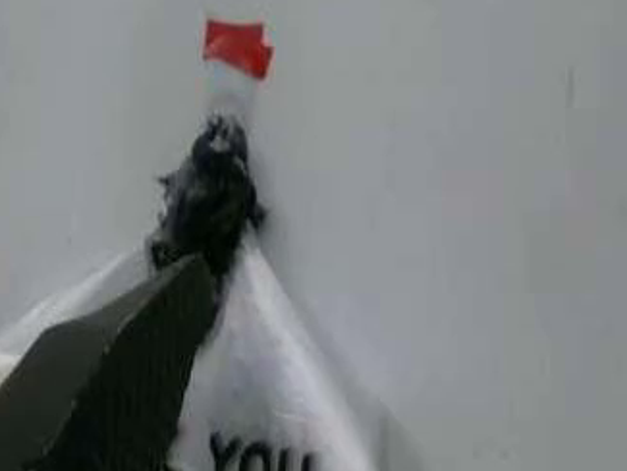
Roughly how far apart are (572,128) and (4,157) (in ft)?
1.540

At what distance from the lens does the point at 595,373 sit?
401 millimetres

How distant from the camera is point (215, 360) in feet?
1.504

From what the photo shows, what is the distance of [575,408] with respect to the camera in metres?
0.402

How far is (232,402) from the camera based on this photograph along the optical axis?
0.447m

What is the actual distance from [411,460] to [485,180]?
0.521ft

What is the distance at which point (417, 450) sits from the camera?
43.5 cm

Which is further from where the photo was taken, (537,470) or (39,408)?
(537,470)

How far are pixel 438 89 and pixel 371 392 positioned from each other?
174 mm

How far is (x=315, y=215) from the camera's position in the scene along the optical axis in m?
0.480

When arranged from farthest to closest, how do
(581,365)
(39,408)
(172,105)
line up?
(172,105) → (581,365) → (39,408)

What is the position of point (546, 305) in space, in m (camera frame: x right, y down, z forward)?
(0.162, 0.037, 0.416)

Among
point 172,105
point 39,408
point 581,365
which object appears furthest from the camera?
point 172,105

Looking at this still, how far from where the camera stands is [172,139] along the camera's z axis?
52.7 centimetres

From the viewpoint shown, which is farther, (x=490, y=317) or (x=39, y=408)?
(x=490, y=317)

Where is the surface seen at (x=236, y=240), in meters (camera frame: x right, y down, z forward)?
(-0.054, 0.003, 0.469)

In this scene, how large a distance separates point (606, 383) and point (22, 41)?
1.717ft

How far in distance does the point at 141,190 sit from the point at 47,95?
0.113 m

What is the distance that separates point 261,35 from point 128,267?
17.0 cm

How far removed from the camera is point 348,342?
46.0 centimetres

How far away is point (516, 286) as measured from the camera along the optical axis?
1.393 feet

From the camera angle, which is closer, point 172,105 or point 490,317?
point 490,317

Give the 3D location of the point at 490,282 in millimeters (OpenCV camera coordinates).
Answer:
(126, 25, 431)
